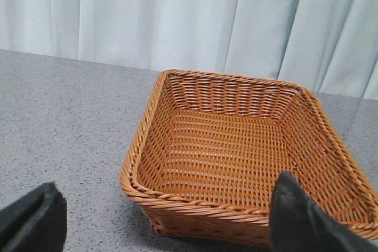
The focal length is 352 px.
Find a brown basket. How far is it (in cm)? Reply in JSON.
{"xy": [248, 155], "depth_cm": 48.4}
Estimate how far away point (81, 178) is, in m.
0.417
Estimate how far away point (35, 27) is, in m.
0.746
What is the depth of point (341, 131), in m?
0.609
